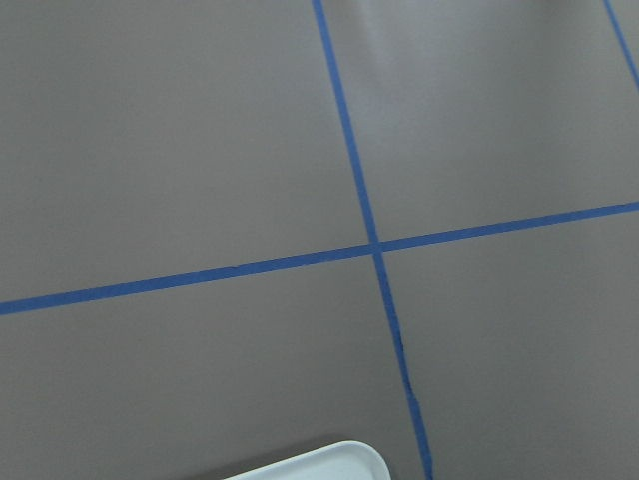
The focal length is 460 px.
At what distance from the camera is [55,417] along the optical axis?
0.352 meters

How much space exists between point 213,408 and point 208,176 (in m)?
0.201

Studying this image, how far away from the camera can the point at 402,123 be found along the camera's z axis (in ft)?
1.584

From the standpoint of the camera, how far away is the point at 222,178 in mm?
426

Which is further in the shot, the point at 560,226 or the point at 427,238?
the point at 560,226

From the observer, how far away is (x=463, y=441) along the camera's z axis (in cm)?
41.7

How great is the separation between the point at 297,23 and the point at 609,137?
0.382 meters

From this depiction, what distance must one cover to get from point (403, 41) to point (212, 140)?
0.241 meters

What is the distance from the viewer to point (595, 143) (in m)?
0.534

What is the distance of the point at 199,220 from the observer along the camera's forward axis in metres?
0.412

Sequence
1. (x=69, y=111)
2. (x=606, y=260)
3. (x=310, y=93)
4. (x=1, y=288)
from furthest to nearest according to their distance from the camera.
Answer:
1. (x=606, y=260)
2. (x=310, y=93)
3. (x=69, y=111)
4. (x=1, y=288)

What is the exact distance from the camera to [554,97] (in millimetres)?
537

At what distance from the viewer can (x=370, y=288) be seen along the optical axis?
1.419 feet

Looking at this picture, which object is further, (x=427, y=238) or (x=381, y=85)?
(x=381, y=85)

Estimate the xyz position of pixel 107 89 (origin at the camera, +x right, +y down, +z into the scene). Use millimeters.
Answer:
(-193, -139, 422)

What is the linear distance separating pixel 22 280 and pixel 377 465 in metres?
0.326

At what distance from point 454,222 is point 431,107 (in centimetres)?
12.8

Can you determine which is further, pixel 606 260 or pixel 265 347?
pixel 606 260

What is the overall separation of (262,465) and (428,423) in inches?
5.91

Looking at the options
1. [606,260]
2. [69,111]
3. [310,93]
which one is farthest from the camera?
[606,260]

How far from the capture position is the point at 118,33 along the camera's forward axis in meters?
0.437

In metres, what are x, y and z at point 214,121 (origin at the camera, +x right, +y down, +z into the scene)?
(-0.100, -0.114, 0.437)

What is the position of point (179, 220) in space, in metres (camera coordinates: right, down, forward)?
(-0.124, -0.019, 0.408)
